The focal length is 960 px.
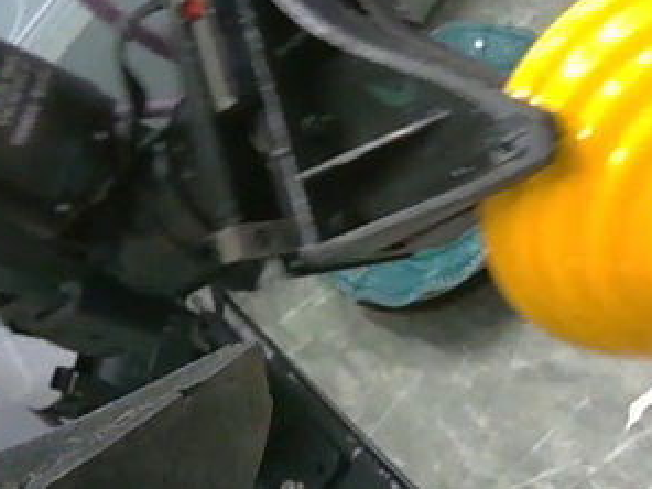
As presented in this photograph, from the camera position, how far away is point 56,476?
0.100m

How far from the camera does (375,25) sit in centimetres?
28.0

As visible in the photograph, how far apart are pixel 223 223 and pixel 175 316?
128mm

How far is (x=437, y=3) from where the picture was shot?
738 mm

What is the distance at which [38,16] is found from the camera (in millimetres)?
633

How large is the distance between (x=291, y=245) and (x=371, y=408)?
35.1 centimetres

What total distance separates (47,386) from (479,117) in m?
0.377

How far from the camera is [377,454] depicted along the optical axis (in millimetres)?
594

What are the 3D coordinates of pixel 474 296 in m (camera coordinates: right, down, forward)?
(0.093, 0.033, 0.599)

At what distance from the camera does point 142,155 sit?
1.148ft

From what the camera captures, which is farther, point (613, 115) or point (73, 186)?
point (73, 186)

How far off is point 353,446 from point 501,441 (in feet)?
0.352

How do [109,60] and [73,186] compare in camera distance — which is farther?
[109,60]

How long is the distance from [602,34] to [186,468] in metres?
0.157

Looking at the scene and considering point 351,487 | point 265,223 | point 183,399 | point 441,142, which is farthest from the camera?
point 351,487

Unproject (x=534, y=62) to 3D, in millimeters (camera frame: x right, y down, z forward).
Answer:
(54, -48, 245)

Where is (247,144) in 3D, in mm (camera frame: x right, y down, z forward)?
(-21, -29, 290)

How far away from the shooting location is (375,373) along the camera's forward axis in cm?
62.5

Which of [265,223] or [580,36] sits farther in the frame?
[265,223]

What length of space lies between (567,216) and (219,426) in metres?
0.130

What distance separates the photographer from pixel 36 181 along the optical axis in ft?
1.103

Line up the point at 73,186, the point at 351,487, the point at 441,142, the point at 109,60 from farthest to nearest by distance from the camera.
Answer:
the point at 109,60
the point at 351,487
the point at 73,186
the point at 441,142

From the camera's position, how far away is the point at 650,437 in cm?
47.8
